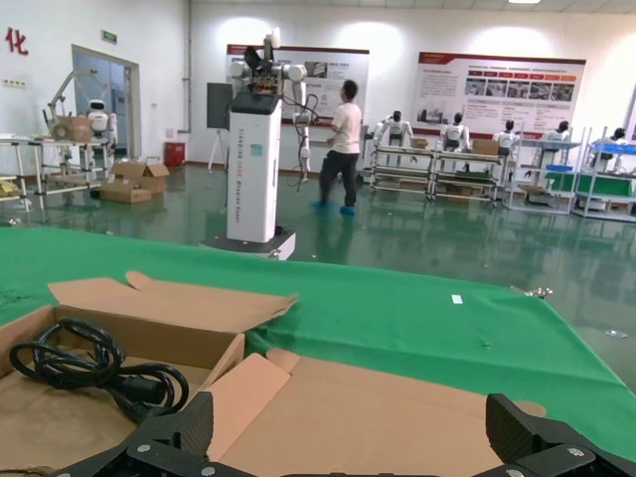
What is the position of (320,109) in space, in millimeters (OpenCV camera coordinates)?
(5, -2153, 6391)

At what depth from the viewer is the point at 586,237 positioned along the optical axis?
14.722 ft

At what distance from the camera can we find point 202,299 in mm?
620

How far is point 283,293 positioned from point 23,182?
15.822 ft

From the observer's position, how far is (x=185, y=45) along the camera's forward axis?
666.5 cm

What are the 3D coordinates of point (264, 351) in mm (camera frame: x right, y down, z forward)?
(-70, 139, 489)

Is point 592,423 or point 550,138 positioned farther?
point 550,138

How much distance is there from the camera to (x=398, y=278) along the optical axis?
77.9 cm

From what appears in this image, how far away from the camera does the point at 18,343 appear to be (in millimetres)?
421

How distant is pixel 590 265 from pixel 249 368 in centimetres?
406.6

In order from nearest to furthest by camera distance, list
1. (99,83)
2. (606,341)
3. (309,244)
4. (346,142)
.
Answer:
(606,341) → (309,244) → (346,142) → (99,83)

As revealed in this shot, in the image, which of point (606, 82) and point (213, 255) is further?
point (606, 82)

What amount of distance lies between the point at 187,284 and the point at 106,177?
491.7 cm

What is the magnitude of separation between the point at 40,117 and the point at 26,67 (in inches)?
22.31

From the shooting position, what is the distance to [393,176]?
6.12m

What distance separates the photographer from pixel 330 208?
16.407ft

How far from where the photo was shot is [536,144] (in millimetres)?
5760

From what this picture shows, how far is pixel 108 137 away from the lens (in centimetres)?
499.3

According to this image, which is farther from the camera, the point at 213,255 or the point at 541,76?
the point at 541,76

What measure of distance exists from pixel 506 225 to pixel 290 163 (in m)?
3.41

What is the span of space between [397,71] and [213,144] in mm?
3391

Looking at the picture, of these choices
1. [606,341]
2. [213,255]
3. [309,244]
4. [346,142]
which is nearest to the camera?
[213,255]

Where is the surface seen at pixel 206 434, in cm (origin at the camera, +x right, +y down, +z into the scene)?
(-4.1, 7.0, 13.9)
